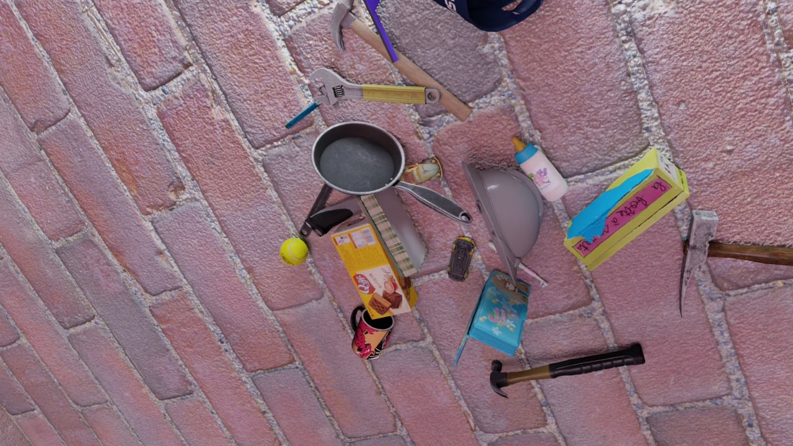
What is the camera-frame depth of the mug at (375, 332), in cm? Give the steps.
Edges: (363, 305), (363, 358)
Actual size parallel to the image plane ≈ 12.9 cm
Size in pixels = 358 - 305 = 53 px
Focal length ≈ 570 px
Distance = focal length · actual size / size in pixels = 570 · 12.9 / 53 = 138.7 cm
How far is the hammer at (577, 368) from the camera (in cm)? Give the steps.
Edges: (490, 380), (644, 361)
Actual size parallel to the image plane ≈ 33.8 cm
Size in pixels = √((644 - 490)² + (380 - 361)²) = 155 px
Distance = focal length · actual size / size in pixels = 570 · 33.8 / 155 = 124.3 cm
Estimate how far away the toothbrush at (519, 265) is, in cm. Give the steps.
Edges: (488, 242), (547, 285)
Actual size parallel to the image plane ≈ 15.7 cm
Size in pixels = √((547 - 488)² + (285 - 242)²) = 73 px
Distance = focal length · actual size / size in pixels = 570 · 15.7 / 73 = 122.6 cm
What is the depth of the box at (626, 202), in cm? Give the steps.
Edges: (575, 256), (677, 167)
Actual size parallel to the image plane ≈ 24.6 cm
Size in pixels = √((677 - 575)² + (256 - 167)²) = 135 px
Distance = focal length · actual size / size in pixels = 570 · 24.6 / 135 = 103.9 cm
